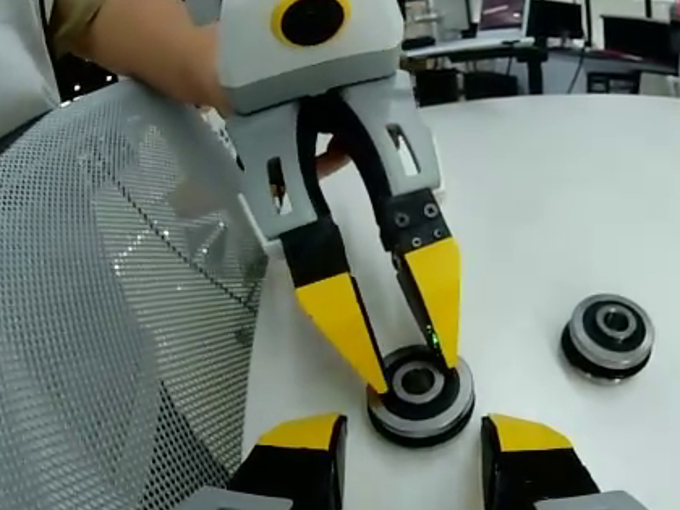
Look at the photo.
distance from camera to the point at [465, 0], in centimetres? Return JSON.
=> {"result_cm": 319.3}
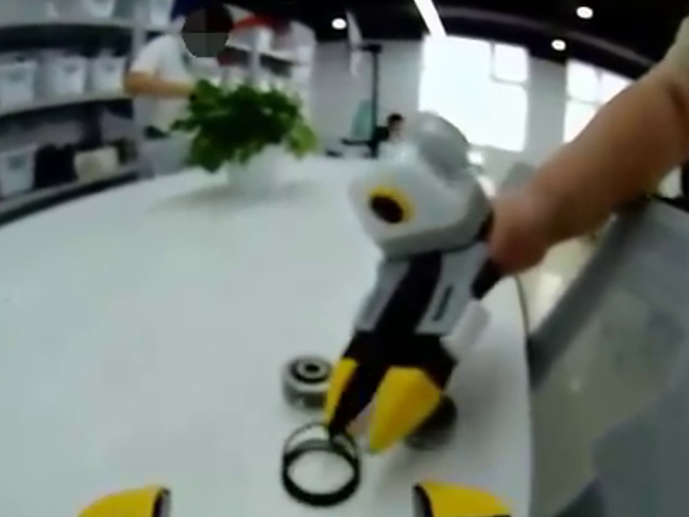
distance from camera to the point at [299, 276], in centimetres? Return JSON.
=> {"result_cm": 43.6}
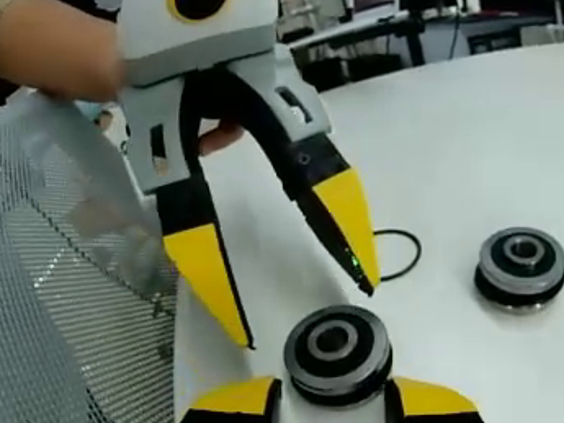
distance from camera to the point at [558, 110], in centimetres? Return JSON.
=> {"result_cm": 27.3}
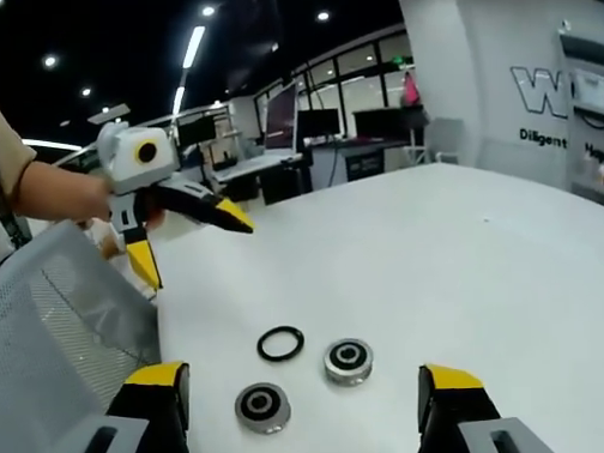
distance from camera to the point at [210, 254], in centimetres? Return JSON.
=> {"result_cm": 44.7}
